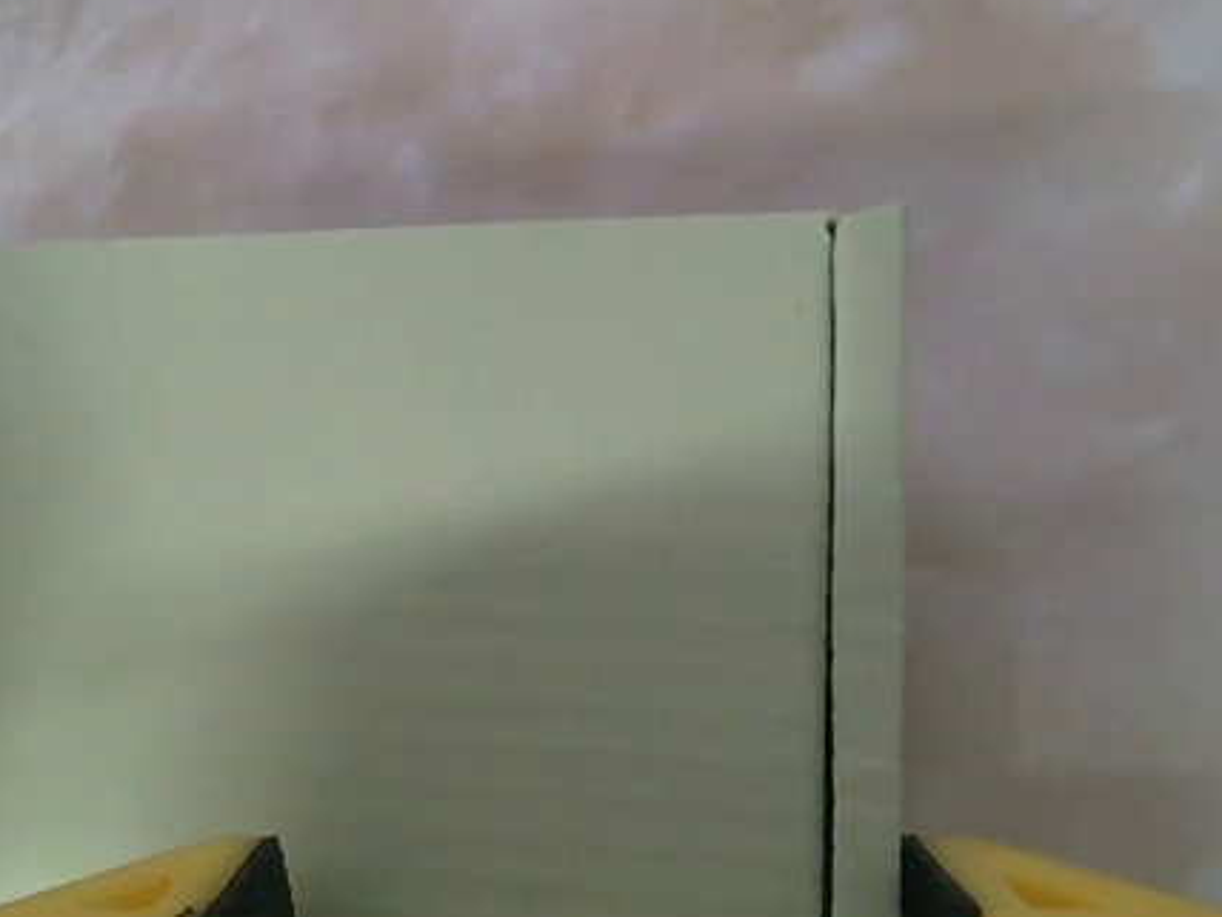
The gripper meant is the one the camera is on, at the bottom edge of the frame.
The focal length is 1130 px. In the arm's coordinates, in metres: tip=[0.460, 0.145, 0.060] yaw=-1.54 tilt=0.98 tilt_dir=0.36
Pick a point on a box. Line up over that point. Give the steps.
Box: at (455, 558)
Going straight down, the gripper lands at: (593, 893)
Offset right in the image: about -0.009 m
Offset up in the image: about 0.027 m
Image right, in the arm's axes = (cos(yaw), sin(yaw)) = (cos(-1.54), sin(-1.54)) = (0.031, -1.000)
Image up, in the arm's axes = (-sin(yaw), cos(yaw)) = (1.000, 0.031)
Move = offset right * image right + offset up * image up = -0.009 * (0.031, -1.000) + 0.027 * (1.000, 0.031) = (0.027, 0.010) m
Target = tip + move = (0.460, 0.145) + (0.027, 0.010) = (0.487, 0.155) m
Distance to move = sqrt(0.027^2 + 0.010^2) = 0.029 m
Lined up before the move (within 0.02 m)? 0.029 >= 0.02, so no
